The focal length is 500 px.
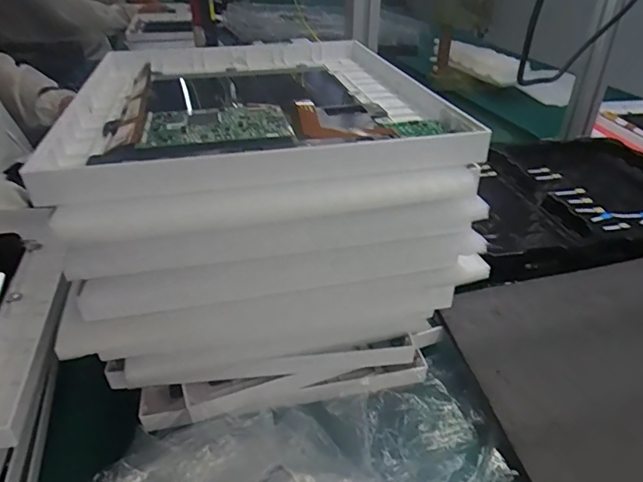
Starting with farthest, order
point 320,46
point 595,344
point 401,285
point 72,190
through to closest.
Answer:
point 320,46
point 595,344
point 401,285
point 72,190

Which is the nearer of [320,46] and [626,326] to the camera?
[626,326]

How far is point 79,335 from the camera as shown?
0.987 ft

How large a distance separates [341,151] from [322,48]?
0.31m

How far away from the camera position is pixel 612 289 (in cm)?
47.4

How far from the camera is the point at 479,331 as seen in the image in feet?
1.49

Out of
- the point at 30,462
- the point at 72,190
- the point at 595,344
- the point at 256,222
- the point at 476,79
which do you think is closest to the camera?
the point at 72,190

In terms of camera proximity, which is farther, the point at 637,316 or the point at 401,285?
the point at 637,316

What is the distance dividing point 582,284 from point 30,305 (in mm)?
498

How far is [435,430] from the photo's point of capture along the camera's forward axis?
41.4 centimetres

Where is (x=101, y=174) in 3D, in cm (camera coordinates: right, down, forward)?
(-10.8, -3.3, 24.8)

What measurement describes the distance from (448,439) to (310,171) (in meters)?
0.27

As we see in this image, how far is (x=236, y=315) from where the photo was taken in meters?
0.33

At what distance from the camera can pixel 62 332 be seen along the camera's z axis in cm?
30.2

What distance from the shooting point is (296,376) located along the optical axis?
1.380 ft

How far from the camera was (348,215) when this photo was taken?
11.96 inches

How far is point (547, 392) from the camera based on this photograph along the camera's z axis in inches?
15.83

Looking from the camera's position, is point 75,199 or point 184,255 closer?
point 75,199

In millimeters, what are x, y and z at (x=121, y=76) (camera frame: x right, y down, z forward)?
(-198, -163, 503)

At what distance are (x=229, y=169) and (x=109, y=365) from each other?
8.86 inches

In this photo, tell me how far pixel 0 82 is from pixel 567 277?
104.6 cm

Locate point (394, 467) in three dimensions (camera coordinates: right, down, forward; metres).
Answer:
(0.058, 0.180, 0.387)

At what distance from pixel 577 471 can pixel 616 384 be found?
0.09 m
